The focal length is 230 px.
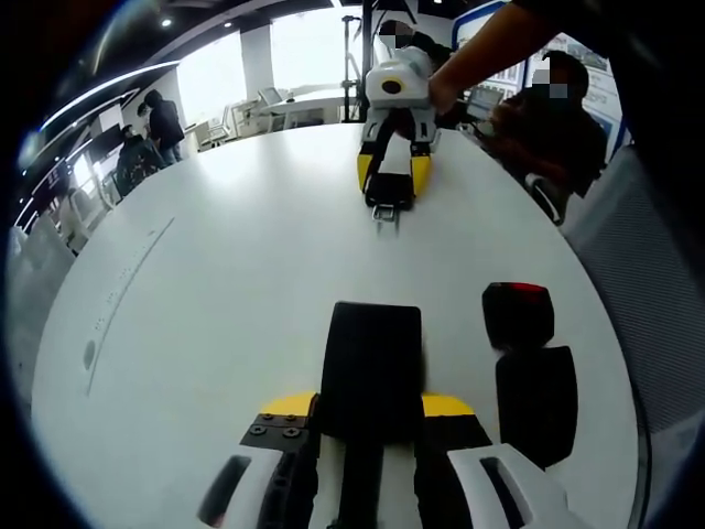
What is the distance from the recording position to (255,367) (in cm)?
13.2

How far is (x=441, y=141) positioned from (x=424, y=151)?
0.247m

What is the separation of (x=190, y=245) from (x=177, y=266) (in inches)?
1.33

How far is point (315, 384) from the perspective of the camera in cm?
12.7

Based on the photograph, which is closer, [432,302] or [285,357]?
[285,357]

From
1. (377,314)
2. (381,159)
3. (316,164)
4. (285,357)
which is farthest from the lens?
(316,164)

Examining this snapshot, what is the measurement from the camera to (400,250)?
19.5cm

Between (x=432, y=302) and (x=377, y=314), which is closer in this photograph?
(x=377, y=314)

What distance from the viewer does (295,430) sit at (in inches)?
2.78

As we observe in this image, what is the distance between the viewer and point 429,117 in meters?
0.233

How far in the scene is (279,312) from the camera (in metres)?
0.159

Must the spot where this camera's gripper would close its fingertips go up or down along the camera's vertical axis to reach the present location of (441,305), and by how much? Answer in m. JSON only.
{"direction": "up", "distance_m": 0.042}

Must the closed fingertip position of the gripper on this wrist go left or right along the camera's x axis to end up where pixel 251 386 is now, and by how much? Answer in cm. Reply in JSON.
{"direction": "left", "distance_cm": 7.4}

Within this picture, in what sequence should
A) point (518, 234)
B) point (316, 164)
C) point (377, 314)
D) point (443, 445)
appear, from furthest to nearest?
point (316, 164) → point (518, 234) → point (377, 314) → point (443, 445)

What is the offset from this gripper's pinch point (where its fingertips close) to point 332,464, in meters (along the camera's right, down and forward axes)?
(-0.020, 0.039, -0.019)

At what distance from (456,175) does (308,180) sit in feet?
0.686

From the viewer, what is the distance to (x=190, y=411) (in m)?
0.107

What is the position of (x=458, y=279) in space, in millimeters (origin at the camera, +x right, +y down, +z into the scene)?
(75, -2, 174)

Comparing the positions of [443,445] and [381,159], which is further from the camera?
[381,159]

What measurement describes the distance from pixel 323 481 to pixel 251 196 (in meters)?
0.312

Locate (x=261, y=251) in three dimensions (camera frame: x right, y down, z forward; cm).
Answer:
(-9.4, -2.8, 20.0)

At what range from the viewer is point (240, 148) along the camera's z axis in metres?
0.460

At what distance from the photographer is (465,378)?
125 mm

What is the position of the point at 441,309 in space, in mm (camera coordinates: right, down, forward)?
(55, 19, 158)

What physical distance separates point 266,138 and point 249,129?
385.0cm

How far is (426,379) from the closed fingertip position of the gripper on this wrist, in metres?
0.036

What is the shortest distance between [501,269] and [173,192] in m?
0.565
